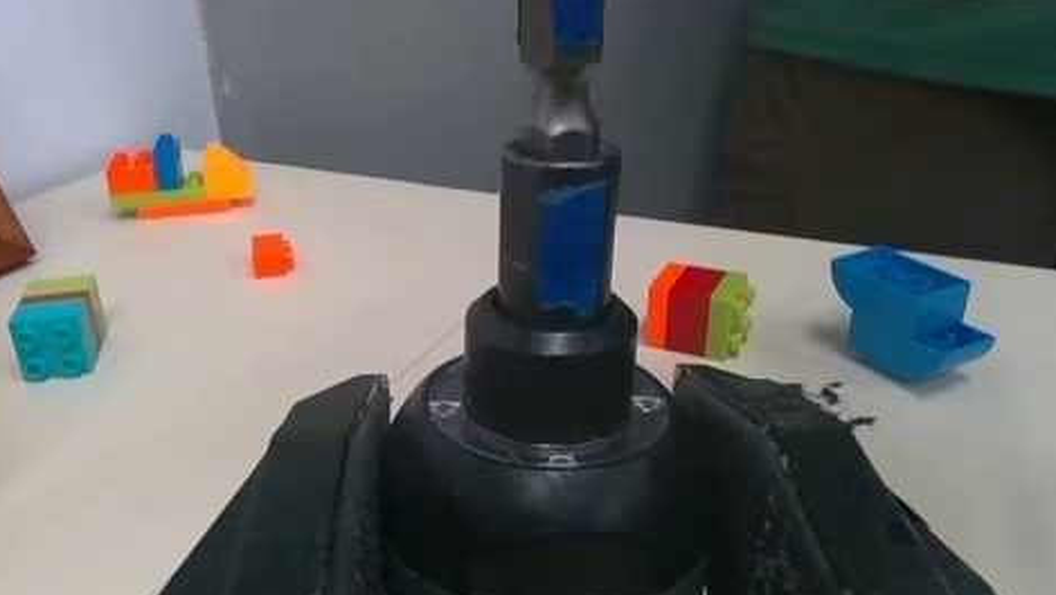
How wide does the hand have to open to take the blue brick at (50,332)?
3.5 centimeters
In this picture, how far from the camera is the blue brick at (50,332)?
40.4 centimeters
